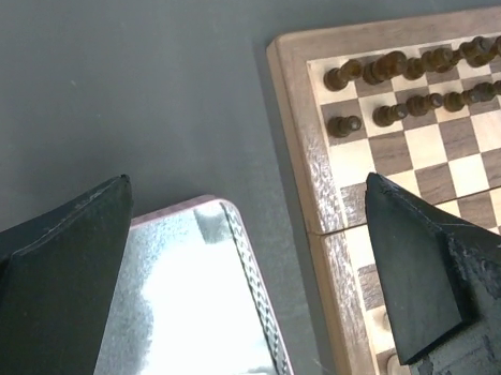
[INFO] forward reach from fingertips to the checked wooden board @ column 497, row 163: 111 millimetres.
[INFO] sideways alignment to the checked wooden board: 196 millimetres right.
